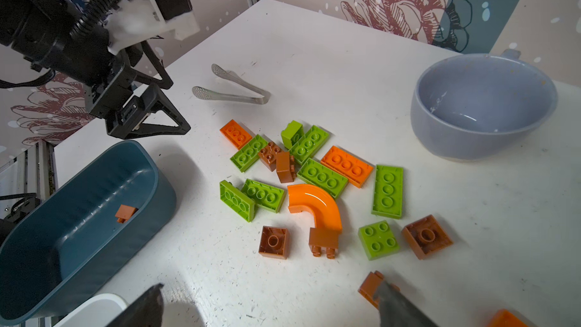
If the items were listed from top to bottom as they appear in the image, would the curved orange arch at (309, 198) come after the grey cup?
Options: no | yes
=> yes
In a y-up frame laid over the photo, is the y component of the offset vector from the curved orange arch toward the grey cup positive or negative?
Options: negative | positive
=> positive
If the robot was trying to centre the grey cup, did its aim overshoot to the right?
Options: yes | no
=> no
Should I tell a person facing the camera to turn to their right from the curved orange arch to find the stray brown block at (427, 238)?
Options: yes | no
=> no
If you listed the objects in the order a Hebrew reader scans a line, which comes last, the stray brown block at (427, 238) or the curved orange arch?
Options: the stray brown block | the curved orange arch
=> the curved orange arch
